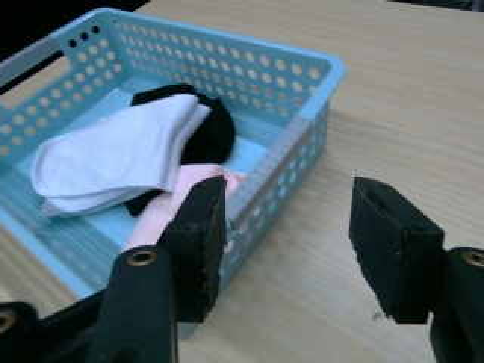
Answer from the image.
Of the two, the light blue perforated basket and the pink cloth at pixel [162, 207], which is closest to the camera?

pink cloth

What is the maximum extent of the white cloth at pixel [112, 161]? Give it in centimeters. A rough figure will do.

14

